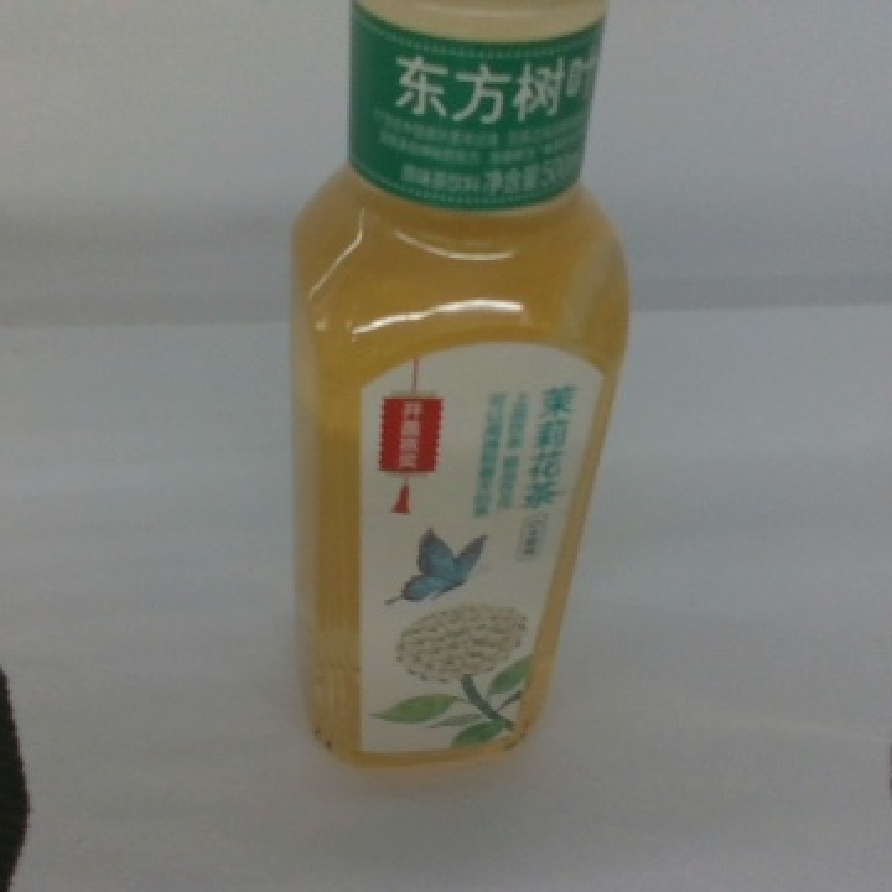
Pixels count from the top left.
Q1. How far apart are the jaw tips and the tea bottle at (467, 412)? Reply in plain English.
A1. The gap is 0.087 metres.

